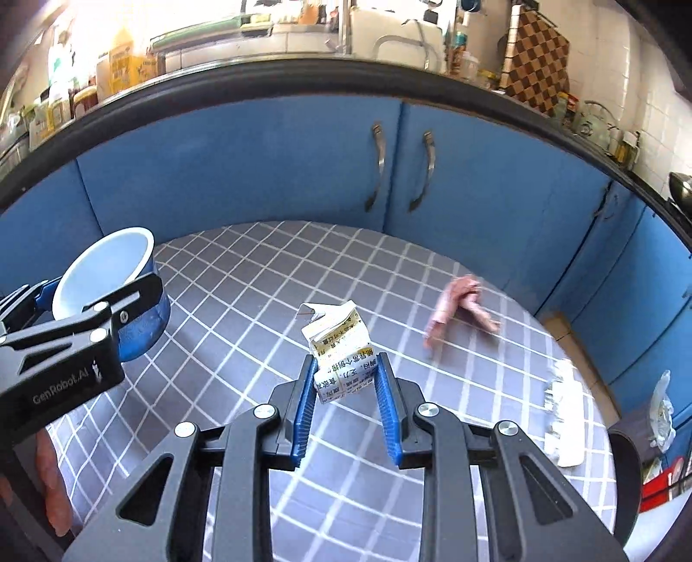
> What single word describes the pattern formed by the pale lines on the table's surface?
Grid
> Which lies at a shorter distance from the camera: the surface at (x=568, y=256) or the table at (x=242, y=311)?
table at (x=242, y=311)
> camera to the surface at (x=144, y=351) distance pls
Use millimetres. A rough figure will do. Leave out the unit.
134
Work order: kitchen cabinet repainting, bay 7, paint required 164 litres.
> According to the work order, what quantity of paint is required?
The work order requires 164 litres of paint.
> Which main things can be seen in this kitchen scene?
Cabinets, a table, a cup, a printed packet, a crumpled pink item and grippers
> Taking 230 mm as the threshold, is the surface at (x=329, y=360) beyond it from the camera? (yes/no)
No.
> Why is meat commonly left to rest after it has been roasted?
Resting helps the meat to retain its juices when it is carved.
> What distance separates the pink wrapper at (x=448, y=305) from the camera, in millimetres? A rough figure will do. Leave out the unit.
174
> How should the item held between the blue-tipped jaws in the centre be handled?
It should be gripped gently so that it is not crushed or torn.
